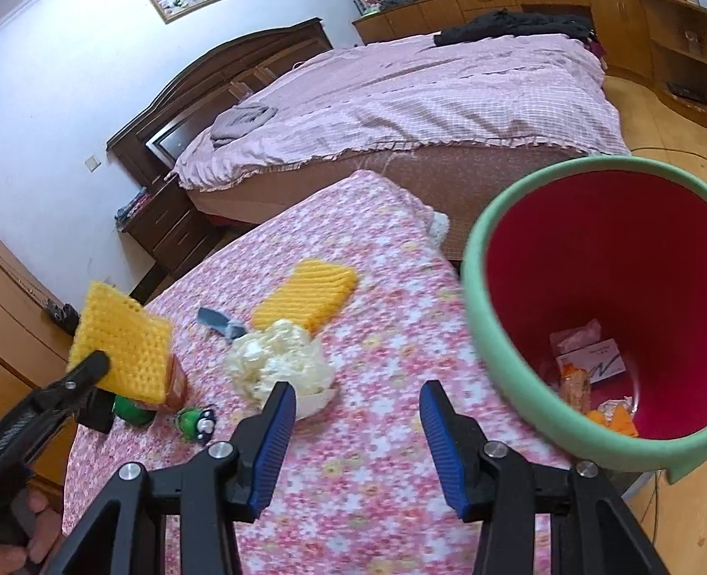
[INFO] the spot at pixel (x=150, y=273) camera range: 1884 mm
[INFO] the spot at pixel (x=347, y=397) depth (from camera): 199 mm
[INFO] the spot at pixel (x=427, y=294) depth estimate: 218 mm
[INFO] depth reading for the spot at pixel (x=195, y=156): 1542 mm
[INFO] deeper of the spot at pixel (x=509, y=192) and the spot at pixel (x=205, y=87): the spot at pixel (x=205, y=87)
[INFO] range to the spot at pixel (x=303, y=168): 888 mm
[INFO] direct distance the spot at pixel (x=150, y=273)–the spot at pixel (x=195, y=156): 872 mm
